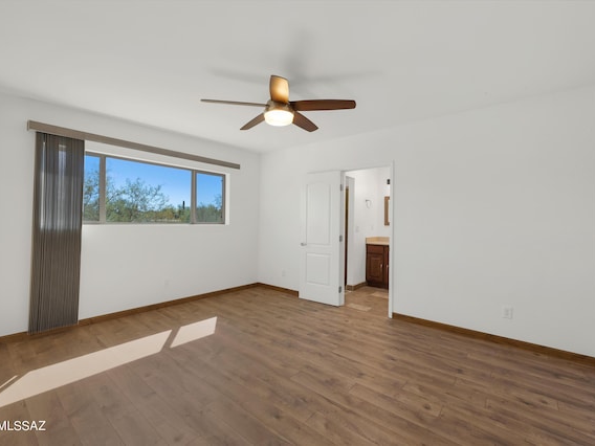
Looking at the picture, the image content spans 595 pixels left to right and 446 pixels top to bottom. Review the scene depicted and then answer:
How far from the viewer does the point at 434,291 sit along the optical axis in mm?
3609

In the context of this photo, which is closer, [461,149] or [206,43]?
[206,43]

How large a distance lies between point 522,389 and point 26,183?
522 centimetres

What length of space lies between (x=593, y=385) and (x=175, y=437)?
326 cm

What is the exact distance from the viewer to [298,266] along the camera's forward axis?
507 cm

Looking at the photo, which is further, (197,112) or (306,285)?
(306,285)

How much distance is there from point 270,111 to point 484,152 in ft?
8.40

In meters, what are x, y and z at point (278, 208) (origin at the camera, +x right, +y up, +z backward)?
(-0.39, 0.27, -5.42)

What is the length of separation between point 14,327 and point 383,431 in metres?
3.86

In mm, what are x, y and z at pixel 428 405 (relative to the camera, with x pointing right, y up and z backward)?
(951, -1330, -2056)

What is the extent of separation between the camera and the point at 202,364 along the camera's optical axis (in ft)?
8.45

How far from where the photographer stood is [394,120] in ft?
12.3

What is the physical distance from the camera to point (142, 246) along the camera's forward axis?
4.01 meters

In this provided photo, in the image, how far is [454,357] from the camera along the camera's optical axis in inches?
111

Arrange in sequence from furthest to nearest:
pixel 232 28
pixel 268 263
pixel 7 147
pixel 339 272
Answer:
pixel 268 263 > pixel 339 272 > pixel 7 147 > pixel 232 28

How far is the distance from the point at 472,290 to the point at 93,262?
15.4ft

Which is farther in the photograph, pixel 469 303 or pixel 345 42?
pixel 469 303

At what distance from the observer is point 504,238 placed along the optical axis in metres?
3.17

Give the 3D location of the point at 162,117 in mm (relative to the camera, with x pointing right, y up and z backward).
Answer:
(-1783, 1388, -3635)

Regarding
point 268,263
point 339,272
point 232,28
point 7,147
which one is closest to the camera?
point 232,28

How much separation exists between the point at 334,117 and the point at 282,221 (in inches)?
91.1

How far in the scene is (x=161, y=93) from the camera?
2.95 metres

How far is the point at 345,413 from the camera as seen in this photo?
1965mm
